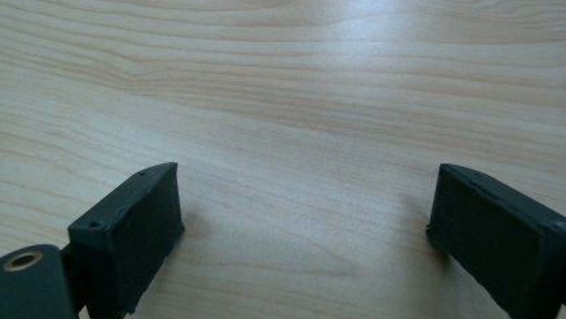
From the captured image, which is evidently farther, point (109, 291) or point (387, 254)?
point (387, 254)

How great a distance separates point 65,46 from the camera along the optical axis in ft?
0.46

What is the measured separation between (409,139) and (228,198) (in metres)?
0.07

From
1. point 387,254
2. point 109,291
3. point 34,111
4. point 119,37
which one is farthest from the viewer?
point 119,37

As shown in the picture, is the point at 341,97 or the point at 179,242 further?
the point at 341,97

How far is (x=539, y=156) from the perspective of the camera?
0.12m

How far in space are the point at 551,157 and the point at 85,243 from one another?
6.12 inches

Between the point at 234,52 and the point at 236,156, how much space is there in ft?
0.18

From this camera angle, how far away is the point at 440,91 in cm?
12.9

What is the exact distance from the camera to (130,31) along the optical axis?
0.479ft

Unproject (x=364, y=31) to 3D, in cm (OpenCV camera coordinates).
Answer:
(4.1, -6.4, 14.6)

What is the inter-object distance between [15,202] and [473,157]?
17.2 cm

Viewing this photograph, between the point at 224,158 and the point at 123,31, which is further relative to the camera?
the point at 123,31

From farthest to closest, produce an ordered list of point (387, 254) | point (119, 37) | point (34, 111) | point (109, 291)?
point (119, 37), point (34, 111), point (387, 254), point (109, 291)

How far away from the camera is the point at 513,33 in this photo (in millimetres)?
146

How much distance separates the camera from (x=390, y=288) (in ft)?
0.31

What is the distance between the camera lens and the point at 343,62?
13.6 centimetres

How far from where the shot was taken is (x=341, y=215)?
4.08 inches

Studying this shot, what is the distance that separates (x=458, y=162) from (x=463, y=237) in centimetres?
4.7

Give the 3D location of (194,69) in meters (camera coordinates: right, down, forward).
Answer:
(-0.041, -0.041, 0.134)

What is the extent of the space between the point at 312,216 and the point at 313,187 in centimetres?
1.1

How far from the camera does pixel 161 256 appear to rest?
0.253 feet

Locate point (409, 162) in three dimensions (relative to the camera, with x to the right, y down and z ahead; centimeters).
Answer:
(4.9, 0.1, 11.3)
